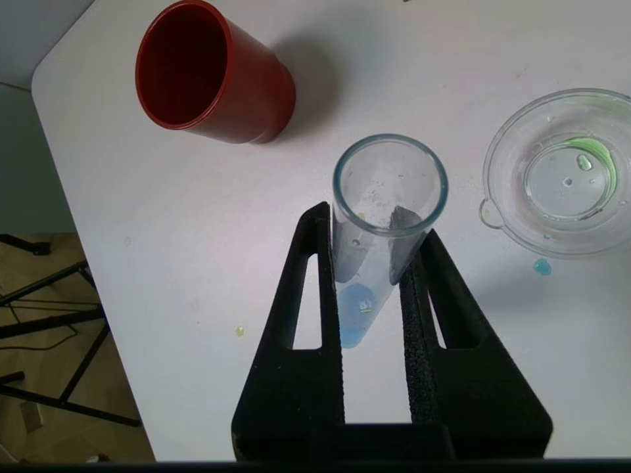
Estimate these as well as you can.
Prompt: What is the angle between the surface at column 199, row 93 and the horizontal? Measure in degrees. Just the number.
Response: 81

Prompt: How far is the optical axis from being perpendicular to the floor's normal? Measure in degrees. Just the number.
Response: 63

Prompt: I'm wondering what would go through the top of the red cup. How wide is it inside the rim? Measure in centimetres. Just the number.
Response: 7.7

